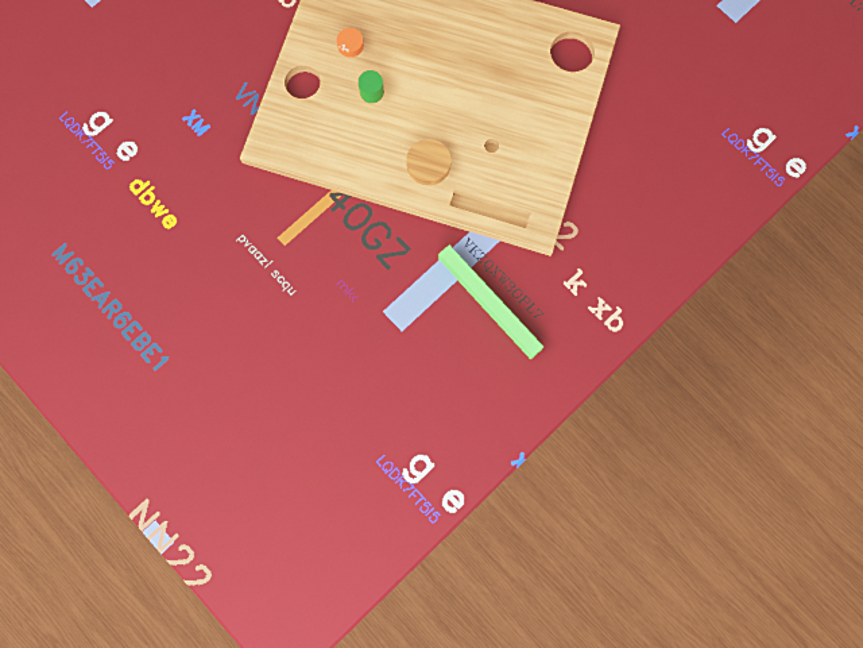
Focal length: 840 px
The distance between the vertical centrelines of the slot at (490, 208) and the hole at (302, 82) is 154 mm.
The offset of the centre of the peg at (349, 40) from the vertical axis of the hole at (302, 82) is 42 mm.
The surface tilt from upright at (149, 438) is 90 degrees.
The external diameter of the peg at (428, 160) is 29 mm.
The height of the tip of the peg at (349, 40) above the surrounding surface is 7 mm.
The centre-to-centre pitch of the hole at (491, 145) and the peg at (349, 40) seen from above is 120 mm.
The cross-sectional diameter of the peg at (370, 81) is 17 mm.
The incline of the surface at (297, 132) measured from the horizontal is 0 degrees.
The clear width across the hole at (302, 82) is 24 mm.
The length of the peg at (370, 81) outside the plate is 15 mm.
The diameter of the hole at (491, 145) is 10 mm.
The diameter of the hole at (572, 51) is 30 mm.
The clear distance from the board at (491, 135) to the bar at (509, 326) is 17 mm.
